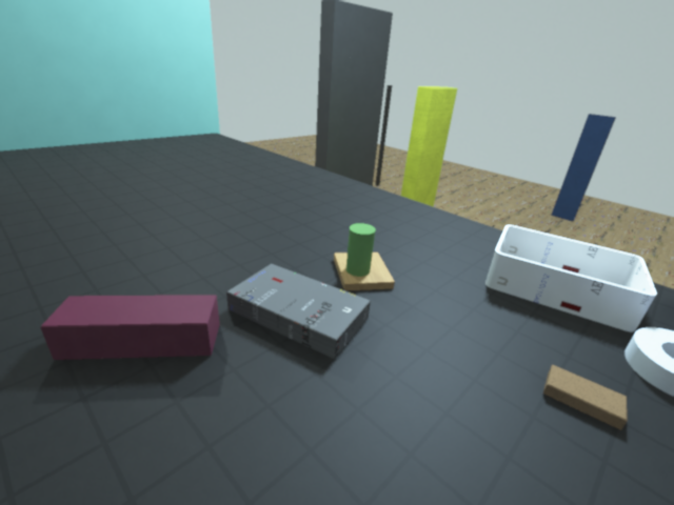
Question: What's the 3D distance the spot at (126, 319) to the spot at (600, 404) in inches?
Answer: approx. 13.8 inches

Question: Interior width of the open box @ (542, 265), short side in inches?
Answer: approx. 3.6 inches

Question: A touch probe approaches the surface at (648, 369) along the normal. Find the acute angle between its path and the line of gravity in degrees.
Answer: approx. 90 deg

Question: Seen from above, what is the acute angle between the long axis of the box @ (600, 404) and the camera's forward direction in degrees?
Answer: approx. 56 deg

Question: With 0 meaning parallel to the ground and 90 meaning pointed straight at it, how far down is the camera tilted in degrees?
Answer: approx. 28 deg

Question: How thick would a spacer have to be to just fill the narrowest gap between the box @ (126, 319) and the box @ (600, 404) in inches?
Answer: approx. 10.2 inches

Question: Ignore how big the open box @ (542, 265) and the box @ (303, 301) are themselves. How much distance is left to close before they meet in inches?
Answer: approx. 6.2 inches

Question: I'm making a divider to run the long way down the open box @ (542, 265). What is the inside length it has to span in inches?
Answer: approx. 5.4 inches

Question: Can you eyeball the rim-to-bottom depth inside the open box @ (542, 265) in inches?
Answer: approx. 1.6 inches

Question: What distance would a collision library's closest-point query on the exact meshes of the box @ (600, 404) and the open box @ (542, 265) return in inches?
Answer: approx. 4.3 inches

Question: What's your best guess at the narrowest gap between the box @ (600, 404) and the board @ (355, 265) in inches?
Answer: approx. 6.3 inches

